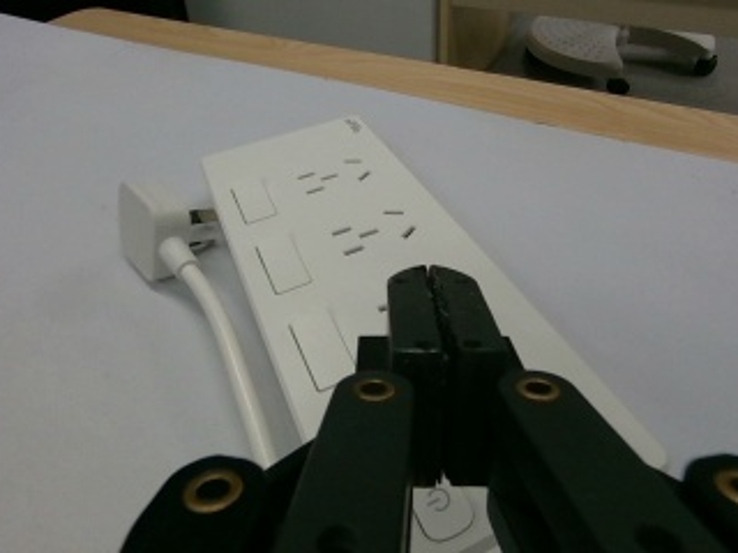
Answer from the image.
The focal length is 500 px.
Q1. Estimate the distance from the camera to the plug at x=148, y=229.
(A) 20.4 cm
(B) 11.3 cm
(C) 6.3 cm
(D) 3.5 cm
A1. (A)

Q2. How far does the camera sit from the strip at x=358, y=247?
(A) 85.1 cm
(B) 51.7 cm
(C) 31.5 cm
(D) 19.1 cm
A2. (D)

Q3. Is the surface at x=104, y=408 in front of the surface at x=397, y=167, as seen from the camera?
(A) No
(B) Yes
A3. (B)

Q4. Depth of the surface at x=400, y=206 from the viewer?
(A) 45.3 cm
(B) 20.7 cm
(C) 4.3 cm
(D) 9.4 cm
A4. (B)

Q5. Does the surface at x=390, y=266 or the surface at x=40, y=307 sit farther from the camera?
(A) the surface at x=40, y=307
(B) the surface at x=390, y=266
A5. (A)

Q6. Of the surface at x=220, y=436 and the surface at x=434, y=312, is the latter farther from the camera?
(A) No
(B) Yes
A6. (A)

